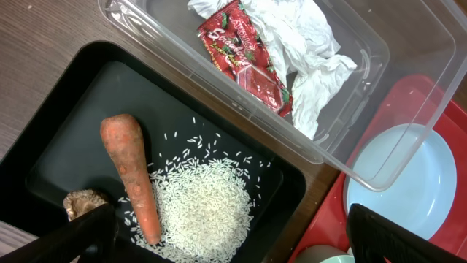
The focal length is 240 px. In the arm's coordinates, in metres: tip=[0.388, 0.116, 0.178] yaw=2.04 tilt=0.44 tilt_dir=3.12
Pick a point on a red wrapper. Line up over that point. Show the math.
Red wrapper: pixel (229, 36)
Going straight down, the gripper lands at: (198, 149)
Error right in the picture ≈ 0.032 m
Error up in the picture ≈ 0.124 m
Picture right, in the arm's axes = (cos(yaw), sin(yaw)) = (cos(2.04), sin(2.04)) = (-0.452, 0.892)
Picture up, in the arm's axes = (-sin(yaw), cos(yaw)) = (-0.892, -0.452)
Move = error right × picture right + error up × picture up = 0.032 × (-0.452, 0.892) + 0.124 × (-0.892, -0.452) = (-0.125, -0.028) m
Target = tip + move = (0.388, 0.116) + (-0.125, -0.028) = (0.263, 0.088) m
Distance to move = √((-0.125)² + (-0.028)²) = 0.128 m
Lined up to begin with (within 0.02 m)? 0.128 ≥ 0.02, so no
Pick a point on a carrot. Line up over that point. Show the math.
Carrot: pixel (120, 128)
Going straight down, the gripper lands at: (198, 149)
Error right in the picture ≈ -0.076 m
Error up in the picture ≈ 0.026 m
Picture right, in the arm's axes = (cos(yaw), sin(yaw)) = (cos(2.04), sin(2.04)) = (-0.452, 0.892)
Picture up, in the arm's axes = (-sin(yaw), cos(yaw)) = (-0.892, -0.452)
Move = error right × picture right + error up × picture up = -0.076 × (-0.452, 0.892) + 0.026 × (-0.892, -0.452) = (0.011, -0.080) m
Target = tip + move = (0.388, 0.116) + (0.011, -0.080) = (0.399, 0.036) m
Distance to move = √(0.011² + (-0.080)²) = 0.081 m
Lined up to begin with (within 0.02 m)? 0.081 ≥ 0.02, so no
